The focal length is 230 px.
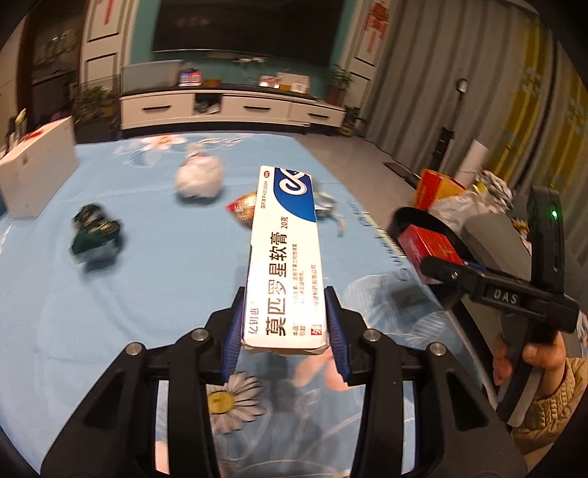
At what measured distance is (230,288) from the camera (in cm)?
22.3

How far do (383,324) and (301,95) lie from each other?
2.129 m

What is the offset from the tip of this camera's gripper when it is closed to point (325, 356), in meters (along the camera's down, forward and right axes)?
(0.077, 0.057, 0.038)

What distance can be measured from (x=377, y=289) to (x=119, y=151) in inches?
22.60

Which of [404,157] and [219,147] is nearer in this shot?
[219,147]

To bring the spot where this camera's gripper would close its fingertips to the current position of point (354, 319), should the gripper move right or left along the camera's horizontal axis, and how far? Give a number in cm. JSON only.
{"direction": "right", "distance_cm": 3.0}

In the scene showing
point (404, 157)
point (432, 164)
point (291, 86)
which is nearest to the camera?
point (432, 164)

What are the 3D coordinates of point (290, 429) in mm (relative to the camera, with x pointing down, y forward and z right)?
(154, 132, 5)

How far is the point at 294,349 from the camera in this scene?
3.66 inches

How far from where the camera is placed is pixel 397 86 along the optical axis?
6.190 ft

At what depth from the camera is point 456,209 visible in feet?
2.816

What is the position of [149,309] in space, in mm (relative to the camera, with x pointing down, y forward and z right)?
(70, 181, -129)

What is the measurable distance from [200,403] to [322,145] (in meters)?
2.112

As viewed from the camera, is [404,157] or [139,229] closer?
[139,229]

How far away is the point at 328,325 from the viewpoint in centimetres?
9.9

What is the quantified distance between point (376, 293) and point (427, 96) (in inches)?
94.30

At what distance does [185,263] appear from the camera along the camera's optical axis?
23.1 cm

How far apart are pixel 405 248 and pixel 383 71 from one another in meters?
2.827

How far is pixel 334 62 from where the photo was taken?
1820mm

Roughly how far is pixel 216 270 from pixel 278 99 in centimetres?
189.6

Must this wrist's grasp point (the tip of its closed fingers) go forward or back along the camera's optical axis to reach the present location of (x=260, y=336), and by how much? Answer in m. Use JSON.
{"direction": "back", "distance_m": 0.037}

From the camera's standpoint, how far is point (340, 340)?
0.251 ft

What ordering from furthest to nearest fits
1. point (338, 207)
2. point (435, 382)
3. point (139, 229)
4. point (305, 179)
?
point (338, 207) → point (139, 229) → point (305, 179) → point (435, 382)

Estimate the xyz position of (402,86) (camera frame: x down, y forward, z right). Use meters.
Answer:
(-1.659, 1.835, 1.304)

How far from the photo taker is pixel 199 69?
4.801 feet

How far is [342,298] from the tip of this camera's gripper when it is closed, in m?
0.132

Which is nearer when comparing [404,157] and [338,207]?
[338,207]
